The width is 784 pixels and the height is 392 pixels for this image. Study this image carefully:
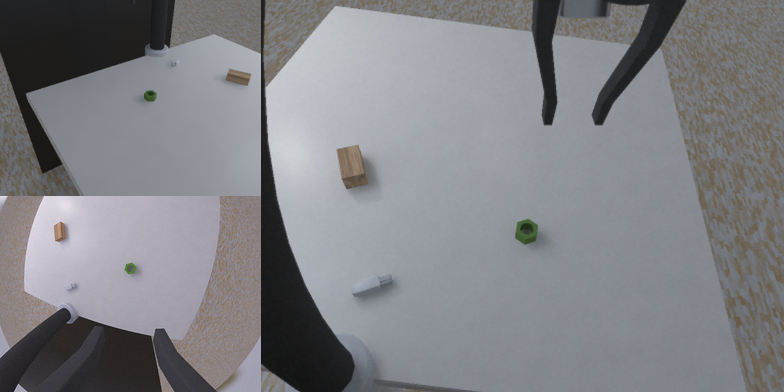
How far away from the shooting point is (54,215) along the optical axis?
0.275 m

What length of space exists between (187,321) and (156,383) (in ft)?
1.267

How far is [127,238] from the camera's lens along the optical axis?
11.88 inches

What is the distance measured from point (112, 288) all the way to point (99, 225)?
219 millimetres

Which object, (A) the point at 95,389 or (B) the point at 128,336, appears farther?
(B) the point at 128,336

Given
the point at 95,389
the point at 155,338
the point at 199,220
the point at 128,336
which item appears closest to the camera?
the point at 155,338

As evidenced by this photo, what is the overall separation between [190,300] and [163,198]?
0.391 metres

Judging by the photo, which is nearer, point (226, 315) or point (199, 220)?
point (199, 220)

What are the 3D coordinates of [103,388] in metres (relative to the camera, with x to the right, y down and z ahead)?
(-0.129, 0.429, 0.338)

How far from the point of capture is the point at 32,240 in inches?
11.86

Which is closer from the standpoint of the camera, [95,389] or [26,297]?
[95,389]

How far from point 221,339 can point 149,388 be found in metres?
1.753

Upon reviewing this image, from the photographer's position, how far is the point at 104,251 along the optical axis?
0.315m

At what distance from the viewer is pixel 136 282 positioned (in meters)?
0.337

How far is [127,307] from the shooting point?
0.362m

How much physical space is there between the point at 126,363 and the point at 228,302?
1578 mm

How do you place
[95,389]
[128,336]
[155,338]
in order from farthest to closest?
[128,336] > [95,389] > [155,338]

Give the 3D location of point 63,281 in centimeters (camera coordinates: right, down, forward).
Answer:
(-25.4, -4.8, 34.7)

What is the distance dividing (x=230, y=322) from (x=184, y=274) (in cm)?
175.7

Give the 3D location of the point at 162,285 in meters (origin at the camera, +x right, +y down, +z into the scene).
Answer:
(0.106, -0.029, 0.336)

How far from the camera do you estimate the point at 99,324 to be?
32.77 inches

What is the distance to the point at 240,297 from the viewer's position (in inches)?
40.74

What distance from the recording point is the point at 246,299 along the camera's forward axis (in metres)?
1.038
